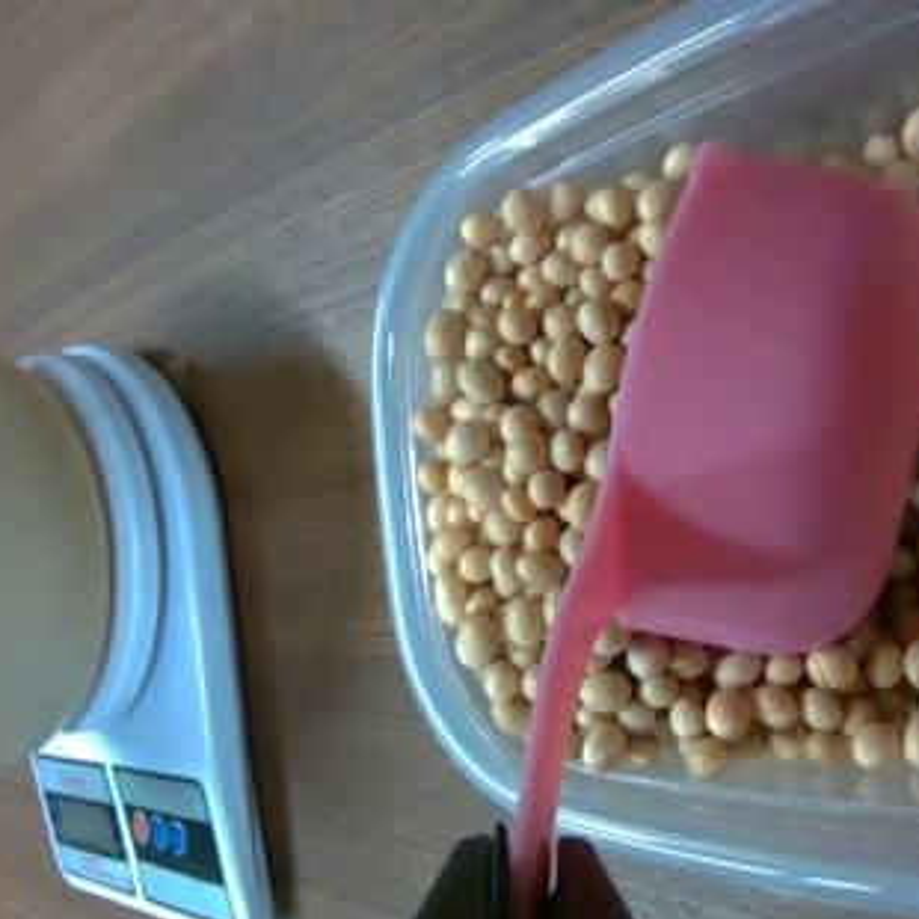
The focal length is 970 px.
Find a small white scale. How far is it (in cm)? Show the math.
Pixel: (143, 775)
Edges: (89, 348), (164, 918)
Apparent span = sqrt((164 - 89)^2 + (918 - 348)^2) = 575 px
Real span: about 21.4 cm
Distance = focal length * real span / apparent span = 970 * 21.4 / 575 = 36.1 cm
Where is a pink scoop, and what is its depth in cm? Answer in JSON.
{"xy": [795, 309], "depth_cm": 11.0}
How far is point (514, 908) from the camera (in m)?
0.080
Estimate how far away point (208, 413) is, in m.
0.345
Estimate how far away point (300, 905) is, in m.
0.327
